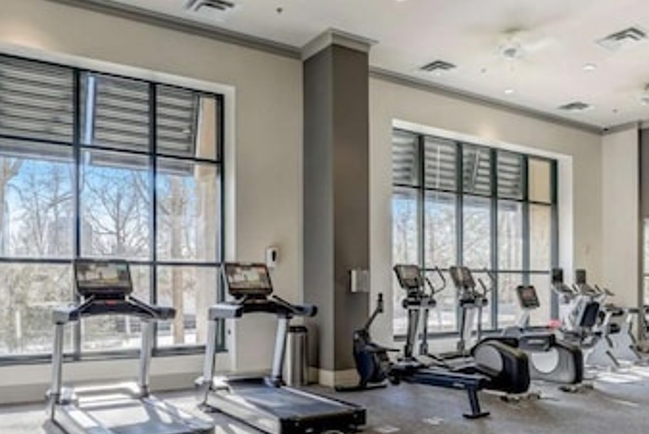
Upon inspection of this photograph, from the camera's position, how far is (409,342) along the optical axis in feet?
24.8

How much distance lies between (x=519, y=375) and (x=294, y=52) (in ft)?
16.1

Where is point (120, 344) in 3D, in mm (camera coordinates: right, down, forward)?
(-2332, 1458, 6875)

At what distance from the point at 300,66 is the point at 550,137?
18.3ft

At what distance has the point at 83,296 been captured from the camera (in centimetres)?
557

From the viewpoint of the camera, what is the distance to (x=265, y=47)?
7.91m

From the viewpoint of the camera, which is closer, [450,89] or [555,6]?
[555,6]

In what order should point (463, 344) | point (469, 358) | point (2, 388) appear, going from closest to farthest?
point (2, 388) < point (469, 358) < point (463, 344)

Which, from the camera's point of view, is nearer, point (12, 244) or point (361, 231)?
point (12, 244)

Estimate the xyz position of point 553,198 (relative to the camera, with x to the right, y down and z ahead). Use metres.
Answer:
(4.48, -0.35, 11.88)

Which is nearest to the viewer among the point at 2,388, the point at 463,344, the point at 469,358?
the point at 2,388

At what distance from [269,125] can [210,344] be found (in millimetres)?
3025

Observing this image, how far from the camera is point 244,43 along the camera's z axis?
305 inches

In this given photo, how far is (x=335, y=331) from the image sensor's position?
7391 millimetres

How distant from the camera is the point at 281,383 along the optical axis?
6374mm

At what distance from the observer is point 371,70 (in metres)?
8.94

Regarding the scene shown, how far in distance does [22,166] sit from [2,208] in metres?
0.50

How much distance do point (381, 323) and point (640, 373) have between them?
145 inches

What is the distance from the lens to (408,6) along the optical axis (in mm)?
6940

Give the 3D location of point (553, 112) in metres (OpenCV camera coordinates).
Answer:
(4.20, -1.91, 11.16)

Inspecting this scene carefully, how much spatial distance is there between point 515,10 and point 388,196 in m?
3.11

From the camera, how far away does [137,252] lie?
23.2 feet

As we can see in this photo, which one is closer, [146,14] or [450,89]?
[146,14]
